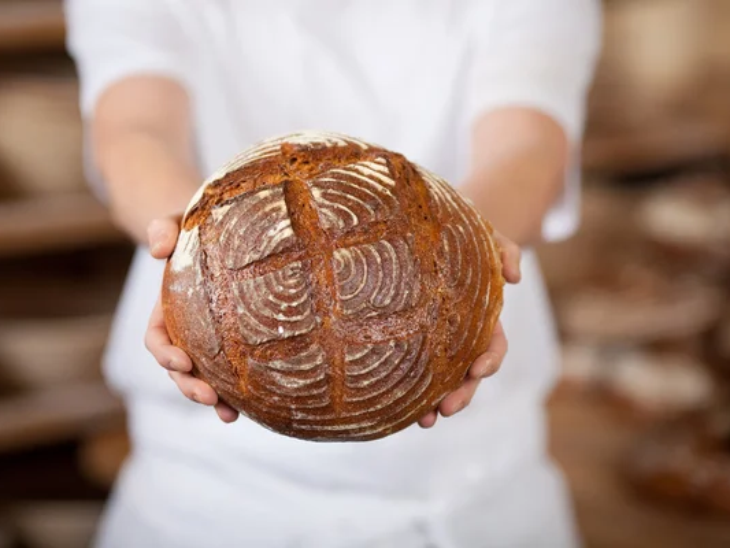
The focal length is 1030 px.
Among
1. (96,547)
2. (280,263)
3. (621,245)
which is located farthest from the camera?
(621,245)

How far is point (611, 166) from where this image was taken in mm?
2839

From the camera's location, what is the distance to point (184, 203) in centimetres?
106

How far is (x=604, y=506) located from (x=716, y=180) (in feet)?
3.24

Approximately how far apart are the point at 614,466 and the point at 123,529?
5.32 ft

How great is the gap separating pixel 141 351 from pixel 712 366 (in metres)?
2.11

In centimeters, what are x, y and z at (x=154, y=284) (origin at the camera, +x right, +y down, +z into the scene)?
(-26, 1, 126)

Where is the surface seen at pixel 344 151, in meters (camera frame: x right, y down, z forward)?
(-0.02, -0.11, 0.93)

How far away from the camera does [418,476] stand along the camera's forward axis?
1269mm

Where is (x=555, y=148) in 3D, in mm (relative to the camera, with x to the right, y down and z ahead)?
(222, -146, 1205)

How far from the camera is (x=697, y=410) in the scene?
2.72 m

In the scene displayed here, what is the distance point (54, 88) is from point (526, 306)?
1.58 m

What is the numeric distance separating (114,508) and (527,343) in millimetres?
614

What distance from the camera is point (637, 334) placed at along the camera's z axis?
288cm

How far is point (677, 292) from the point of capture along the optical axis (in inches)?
114

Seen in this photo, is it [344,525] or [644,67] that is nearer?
[344,525]

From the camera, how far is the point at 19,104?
2.46 meters

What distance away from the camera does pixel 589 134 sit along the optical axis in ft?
9.27

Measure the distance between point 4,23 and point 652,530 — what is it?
1926 mm

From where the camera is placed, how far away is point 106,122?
3.99ft

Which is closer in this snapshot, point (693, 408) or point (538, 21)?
point (538, 21)

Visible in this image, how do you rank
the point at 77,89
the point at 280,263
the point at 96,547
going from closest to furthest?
the point at 280,263 < the point at 96,547 < the point at 77,89

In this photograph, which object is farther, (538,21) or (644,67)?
(644,67)
